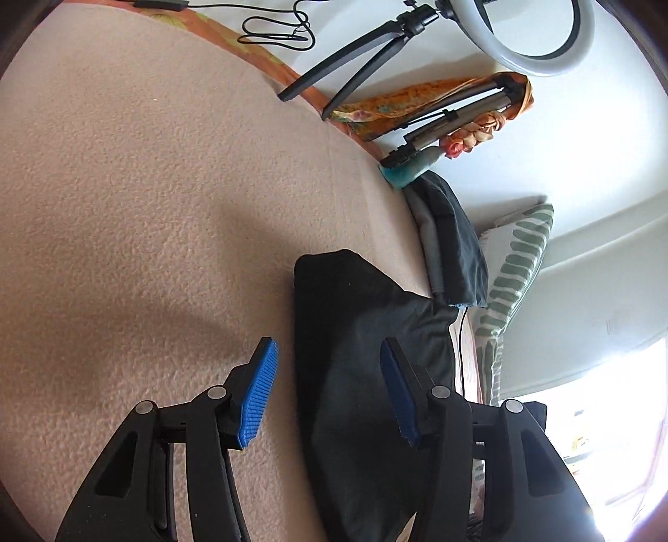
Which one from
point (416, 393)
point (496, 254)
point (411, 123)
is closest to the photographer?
point (416, 393)

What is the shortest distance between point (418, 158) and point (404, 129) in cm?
7.6

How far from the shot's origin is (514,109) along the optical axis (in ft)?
0.804

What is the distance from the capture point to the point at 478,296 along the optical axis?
416mm

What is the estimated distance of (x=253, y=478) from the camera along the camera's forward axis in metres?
0.095

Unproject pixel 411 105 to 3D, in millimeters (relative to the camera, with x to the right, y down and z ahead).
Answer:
(129, -272, 324)

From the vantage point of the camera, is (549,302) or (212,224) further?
(549,302)

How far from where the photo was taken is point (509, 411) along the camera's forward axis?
6.0 centimetres

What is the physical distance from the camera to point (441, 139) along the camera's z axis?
326mm

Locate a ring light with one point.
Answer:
(538, 37)

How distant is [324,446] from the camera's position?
12.6 centimetres

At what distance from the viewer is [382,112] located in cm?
34.0

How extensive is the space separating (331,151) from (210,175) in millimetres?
174

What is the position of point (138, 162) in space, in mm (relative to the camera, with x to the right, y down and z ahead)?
(-98, -59, 94)

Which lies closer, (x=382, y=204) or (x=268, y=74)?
(x=268, y=74)

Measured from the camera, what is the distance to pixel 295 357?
0.481 ft

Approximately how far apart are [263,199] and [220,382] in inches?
4.54

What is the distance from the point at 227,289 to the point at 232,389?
0.189ft

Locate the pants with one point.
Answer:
(355,355)
